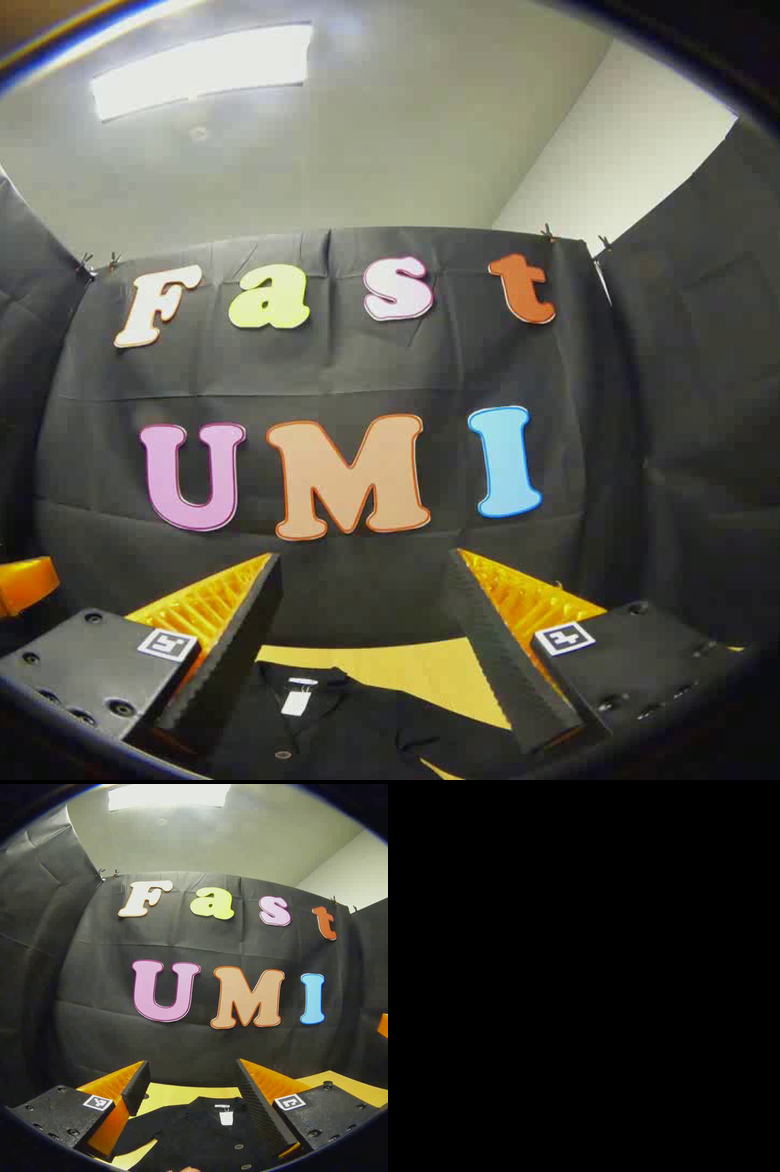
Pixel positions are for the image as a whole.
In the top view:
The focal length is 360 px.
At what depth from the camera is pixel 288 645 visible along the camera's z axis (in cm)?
60.7

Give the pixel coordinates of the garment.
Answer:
[340, 726]

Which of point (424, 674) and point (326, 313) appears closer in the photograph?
point (424, 674)

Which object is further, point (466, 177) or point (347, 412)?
point (466, 177)

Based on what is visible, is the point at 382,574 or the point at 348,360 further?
the point at 348,360

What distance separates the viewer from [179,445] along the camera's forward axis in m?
0.75

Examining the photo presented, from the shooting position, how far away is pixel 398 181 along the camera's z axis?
74.57 inches

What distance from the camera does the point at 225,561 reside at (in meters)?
0.67

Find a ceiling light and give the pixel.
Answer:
[205,71]

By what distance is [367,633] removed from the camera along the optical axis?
2.102ft

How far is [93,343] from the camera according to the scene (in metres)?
0.78

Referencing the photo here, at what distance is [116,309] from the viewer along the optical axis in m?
0.83

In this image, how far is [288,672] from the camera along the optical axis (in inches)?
18.71

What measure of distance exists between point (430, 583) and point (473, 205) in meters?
2.52

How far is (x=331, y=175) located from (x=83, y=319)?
64.52 inches

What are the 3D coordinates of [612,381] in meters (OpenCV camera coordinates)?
(0.644, -0.044, 0.889)

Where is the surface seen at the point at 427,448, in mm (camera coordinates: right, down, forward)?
(88, 147, 805)

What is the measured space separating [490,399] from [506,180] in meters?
2.01

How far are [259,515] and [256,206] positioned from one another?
2.04 m
